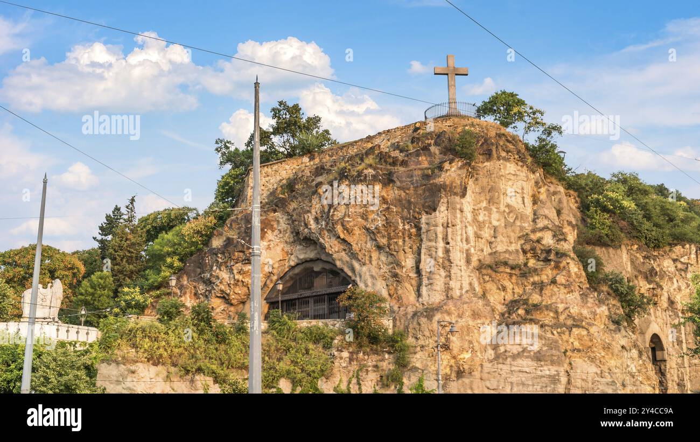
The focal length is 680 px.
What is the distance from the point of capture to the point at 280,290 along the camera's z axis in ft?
115

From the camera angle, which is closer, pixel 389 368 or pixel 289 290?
pixel 389 368

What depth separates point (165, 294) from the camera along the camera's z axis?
133ft

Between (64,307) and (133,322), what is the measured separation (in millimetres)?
20053

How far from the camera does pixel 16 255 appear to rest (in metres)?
45.8

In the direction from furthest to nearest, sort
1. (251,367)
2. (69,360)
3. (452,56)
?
(452,56), (69,360), (251,367)

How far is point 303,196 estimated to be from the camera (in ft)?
123

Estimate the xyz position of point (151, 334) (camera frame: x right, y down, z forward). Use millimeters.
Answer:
(-8919, 5083, 30625)

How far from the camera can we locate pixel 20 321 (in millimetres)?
33406

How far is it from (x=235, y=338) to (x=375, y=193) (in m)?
9.91

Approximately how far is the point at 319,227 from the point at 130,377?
1199 centimetres

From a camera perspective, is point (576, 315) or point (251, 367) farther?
point (576, 315)

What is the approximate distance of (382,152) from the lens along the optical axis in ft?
118

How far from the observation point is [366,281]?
33781mm

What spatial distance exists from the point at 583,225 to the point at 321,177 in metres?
15.5

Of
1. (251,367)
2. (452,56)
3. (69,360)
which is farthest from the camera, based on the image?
(452,56)

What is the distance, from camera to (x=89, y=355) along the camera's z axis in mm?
30609

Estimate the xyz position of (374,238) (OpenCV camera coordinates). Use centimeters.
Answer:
(122, 86, 3397)

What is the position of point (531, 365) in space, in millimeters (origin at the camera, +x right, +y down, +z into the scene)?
(7708, 6162, 28984)

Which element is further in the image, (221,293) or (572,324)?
(221,293)

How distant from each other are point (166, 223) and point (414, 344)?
29.8 m

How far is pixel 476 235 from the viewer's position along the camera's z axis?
33250 mm

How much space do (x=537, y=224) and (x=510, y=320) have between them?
6.22m
